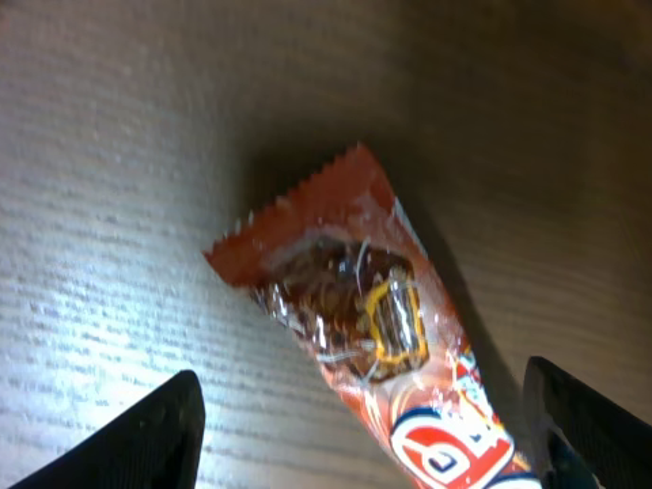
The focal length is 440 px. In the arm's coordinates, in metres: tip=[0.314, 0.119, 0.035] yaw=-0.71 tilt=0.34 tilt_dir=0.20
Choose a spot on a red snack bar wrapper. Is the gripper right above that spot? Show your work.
Red snack bar wrapper: at (325, 258)
Where the gripper would land: (331, 352)
Error right in the image ≈ -0.002 m
Error up in the image ≈ 0.026 m
Image right, in the arm's axes = (cos(yaw), sin(yaw)) = (cos(-0.71), sin(-0.71)) = (0.758, -0.652)
Image up, in the arm's axes = (-sin(yaw), cos(yaw)) = (0.652, 0.758)
Move = error right × image right + error up × image up = -0.002 × (0.758, -0.652) + 0.026 × (0.652, 0.758) = (0.015, 0.021) m
Target = tip + move = (0.314, 0.119) + (0.015, 0.021) = (0.329, 0.140) m
Length of the move = √(0.015² + 0.021²) = 0.026 m
Lined up (within 0.02 m)? 0.026 ≥ 0.02, so no
